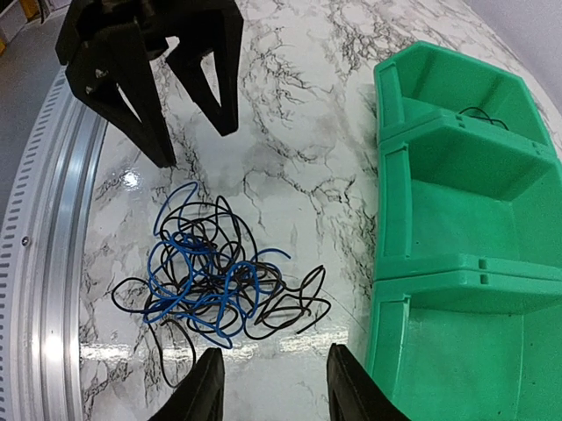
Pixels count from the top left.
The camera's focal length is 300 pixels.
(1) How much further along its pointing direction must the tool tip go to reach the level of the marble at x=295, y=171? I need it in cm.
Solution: 20 centimetres
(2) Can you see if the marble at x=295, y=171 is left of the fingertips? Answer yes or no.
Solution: No
